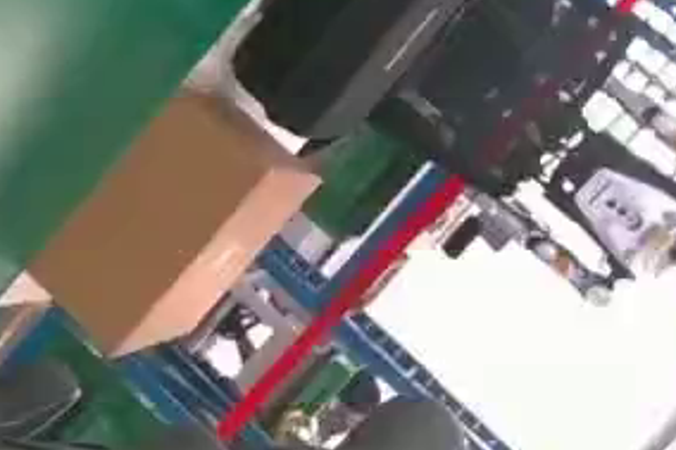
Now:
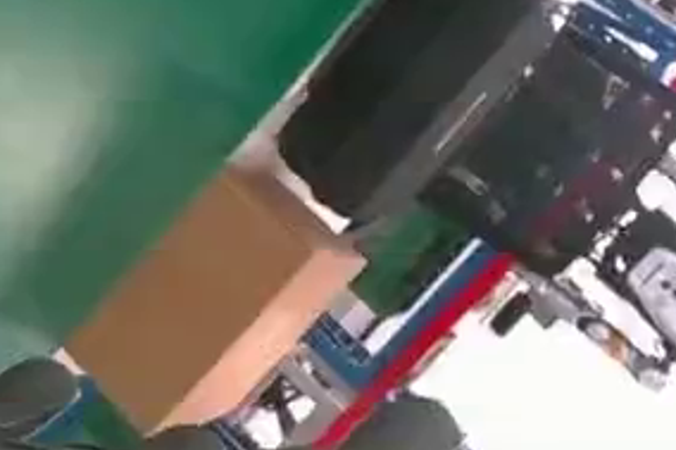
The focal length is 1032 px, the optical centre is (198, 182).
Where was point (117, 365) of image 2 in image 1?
[77, 287]
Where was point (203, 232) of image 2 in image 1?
[161, 153]
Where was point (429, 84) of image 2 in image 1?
[379, 3]
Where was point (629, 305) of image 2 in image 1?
[576, 225]
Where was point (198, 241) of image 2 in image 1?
[156, 162]
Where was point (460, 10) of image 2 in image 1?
out of view
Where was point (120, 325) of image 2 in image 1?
[79, 249]
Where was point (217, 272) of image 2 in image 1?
[176, 192]
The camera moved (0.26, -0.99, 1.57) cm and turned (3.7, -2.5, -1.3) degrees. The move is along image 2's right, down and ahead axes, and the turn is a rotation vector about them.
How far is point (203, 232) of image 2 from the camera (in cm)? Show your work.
Match in image 1: (161, 153)
Lens distortion: small
Corrected for the turn = (161, 153) rotated by (-3.7, 2.5, 1.3) degrees = (206, 219)
Disparity in y = 219 - 232 = -13 px
Pixels from centre = 219 - 182 = 37 px
Depth = (focal length * move down - pixels from centre * move ahead) / disparity = (1032 * (-0.99) - 37 * 1.57) / (-13) = (-1021.68 - 58.09) / (-13) = -1079.77 / (-13) = 83.1 cm
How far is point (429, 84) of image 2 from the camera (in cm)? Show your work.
Match in image 1: (379, 3)
Lens distortion: small
Corrected for the turn = (379, 3) rotated by (-3.7, 2.5, 1.3) degrees = (427, 74)
Disparity in y = 74 - 84 = -10 px
Pixels from centre = 74 - 182 = -108 px
Depth = (focal length * move down - pixels from centre * move ahead) / disparity = (1032 * (-0.99) - (-108) * 1.57) / (-10) = (-1021.68 - (-169.56)) / (-10) = -852.12 / (-10) = 85.2 cm
